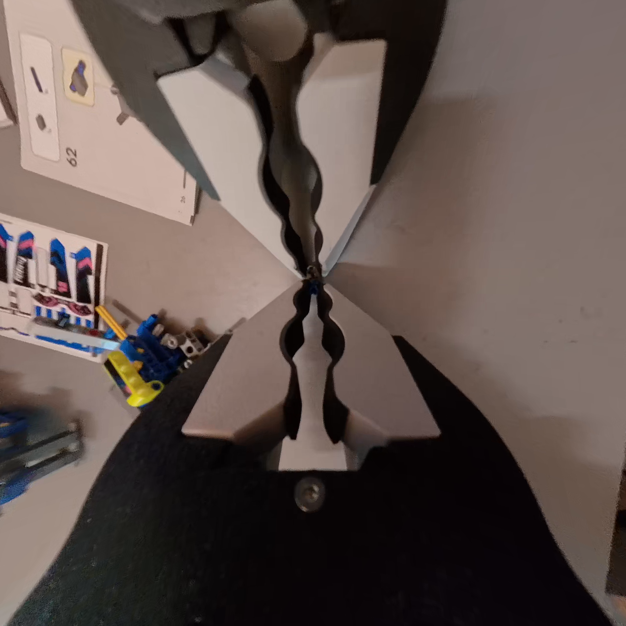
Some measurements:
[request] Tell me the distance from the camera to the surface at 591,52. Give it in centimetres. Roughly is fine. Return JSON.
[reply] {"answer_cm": 13}
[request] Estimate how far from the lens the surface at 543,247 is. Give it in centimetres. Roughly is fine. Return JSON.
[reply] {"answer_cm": 15}
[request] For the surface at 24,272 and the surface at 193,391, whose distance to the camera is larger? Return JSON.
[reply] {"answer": "surface at 24,272"}
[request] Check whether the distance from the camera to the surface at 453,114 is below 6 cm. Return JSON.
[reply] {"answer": false}
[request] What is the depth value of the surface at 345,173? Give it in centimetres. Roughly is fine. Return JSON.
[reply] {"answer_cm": 10}
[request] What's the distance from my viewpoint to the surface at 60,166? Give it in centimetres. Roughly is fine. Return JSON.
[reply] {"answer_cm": 15}
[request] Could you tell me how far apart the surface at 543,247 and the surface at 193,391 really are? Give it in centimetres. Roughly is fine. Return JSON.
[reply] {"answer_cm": 19}
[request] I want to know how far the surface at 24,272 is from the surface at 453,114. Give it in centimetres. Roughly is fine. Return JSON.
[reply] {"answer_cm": 27}
